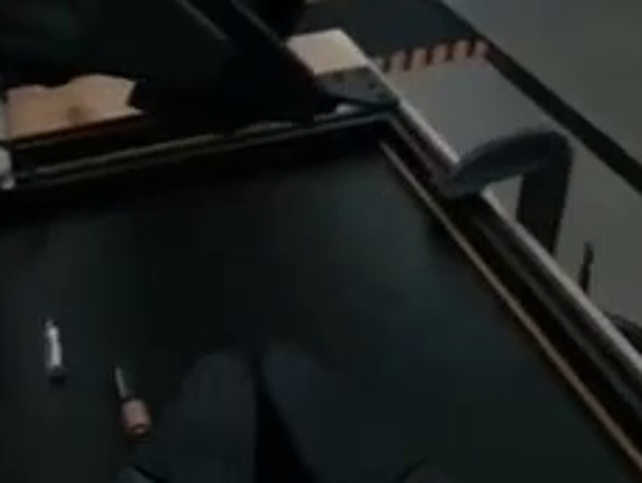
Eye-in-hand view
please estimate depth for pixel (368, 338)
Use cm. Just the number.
55.0

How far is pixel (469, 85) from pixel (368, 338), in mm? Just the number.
2107

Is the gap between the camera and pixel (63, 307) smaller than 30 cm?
no

